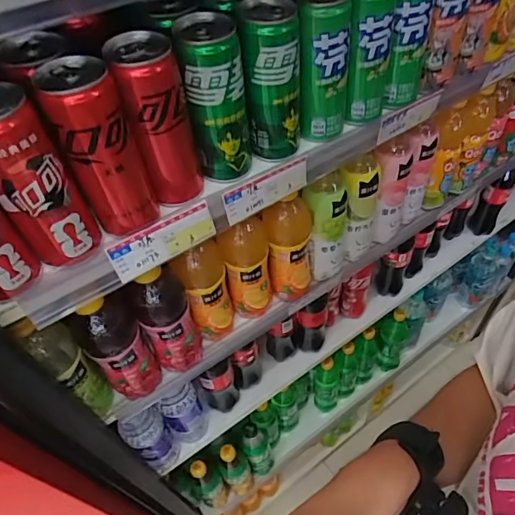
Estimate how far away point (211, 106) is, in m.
0.410
